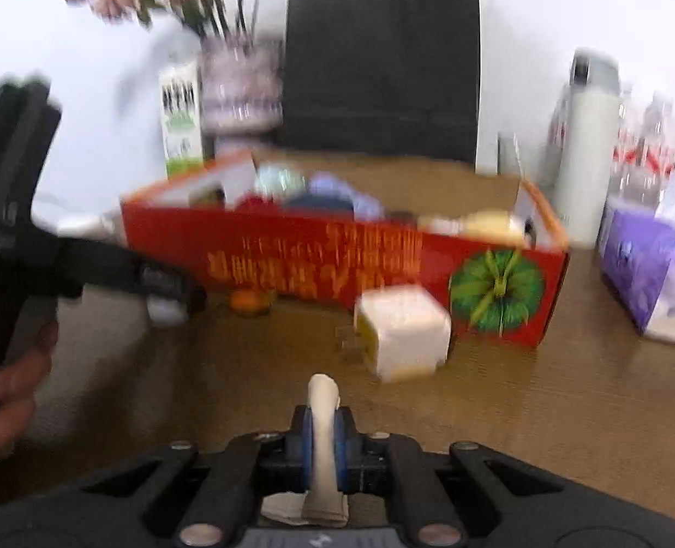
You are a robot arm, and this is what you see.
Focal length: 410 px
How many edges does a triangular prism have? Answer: A triangular prism has nine edges.
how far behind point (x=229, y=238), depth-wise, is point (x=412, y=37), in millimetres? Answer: Approx. 152mm.
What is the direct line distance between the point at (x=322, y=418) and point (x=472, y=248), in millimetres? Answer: Approx. 142mm.
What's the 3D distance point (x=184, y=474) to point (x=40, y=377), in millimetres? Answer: Approx. 124mm.
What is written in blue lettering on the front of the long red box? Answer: The lettering is gold or orange, not blue.
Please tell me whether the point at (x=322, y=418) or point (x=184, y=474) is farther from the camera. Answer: The point at (x=322, y=418).
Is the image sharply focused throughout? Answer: No, the image is noticeably blurry, particularly in the background.
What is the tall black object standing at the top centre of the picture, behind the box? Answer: It is a plain, dark rectangular object that resembles a paper bag or a panel.
